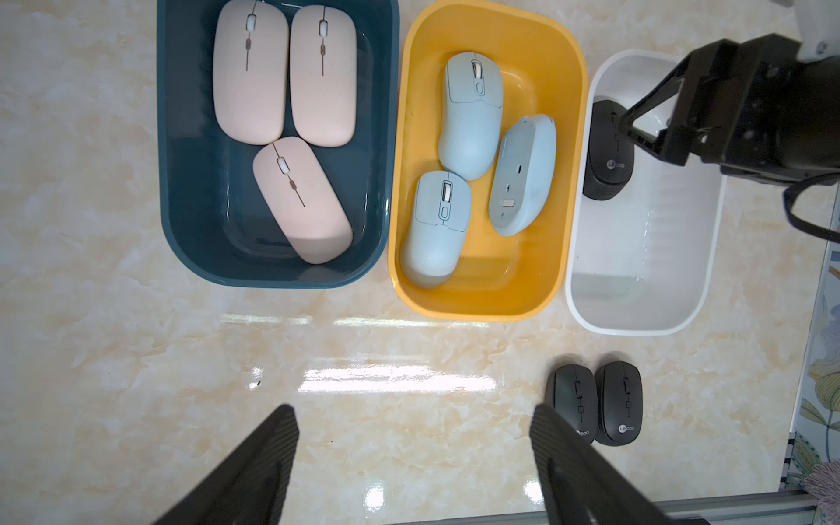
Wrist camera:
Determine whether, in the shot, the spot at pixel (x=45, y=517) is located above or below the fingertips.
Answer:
Below.
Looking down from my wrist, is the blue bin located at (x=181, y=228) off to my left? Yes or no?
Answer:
yes
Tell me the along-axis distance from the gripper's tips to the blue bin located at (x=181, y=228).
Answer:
Approx. 14.5 centimetres.
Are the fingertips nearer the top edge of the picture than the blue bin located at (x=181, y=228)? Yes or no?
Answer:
No.
